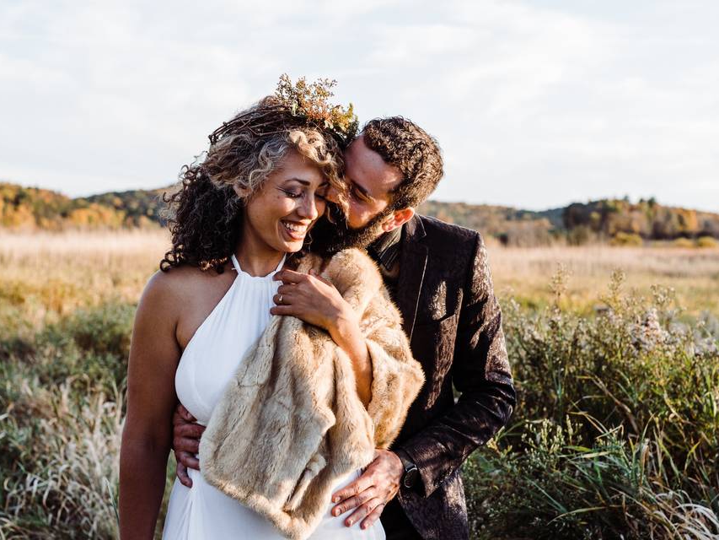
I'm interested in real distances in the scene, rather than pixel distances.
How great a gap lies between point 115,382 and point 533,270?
11186 mm

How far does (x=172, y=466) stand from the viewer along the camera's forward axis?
5.07 m

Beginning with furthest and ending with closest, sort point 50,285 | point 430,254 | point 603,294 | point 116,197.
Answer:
1. point 116,197
2. point 50,285
3. point 603,294
4. point 430,254

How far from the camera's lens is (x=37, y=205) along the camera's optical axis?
33.8 m

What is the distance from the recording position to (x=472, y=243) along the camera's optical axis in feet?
8.72

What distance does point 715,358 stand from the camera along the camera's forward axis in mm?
3879

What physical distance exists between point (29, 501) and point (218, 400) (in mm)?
3457

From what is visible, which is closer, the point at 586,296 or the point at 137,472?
the point at 137,472

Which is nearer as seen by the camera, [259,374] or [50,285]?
[259,374]

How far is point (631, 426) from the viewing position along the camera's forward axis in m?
3.98

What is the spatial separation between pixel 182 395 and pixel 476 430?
100 cm

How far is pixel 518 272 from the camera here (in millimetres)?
15342

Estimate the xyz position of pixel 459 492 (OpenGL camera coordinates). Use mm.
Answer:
(365, -810, -2638)

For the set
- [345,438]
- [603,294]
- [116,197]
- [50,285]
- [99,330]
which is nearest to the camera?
[345,438]

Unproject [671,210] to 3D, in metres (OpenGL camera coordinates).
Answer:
(17.10, 3.26, -39.90)

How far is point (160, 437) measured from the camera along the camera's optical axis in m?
2.38

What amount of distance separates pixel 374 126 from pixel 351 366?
2.86 ft

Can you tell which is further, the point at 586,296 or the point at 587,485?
the point at 586,296

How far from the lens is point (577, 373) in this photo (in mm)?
4177

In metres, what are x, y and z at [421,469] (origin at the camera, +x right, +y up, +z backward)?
(0.20, -0.65, -2.35)

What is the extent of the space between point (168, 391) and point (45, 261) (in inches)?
494

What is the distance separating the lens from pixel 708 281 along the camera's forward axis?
52.7 feet

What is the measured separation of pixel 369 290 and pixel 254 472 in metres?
0.67
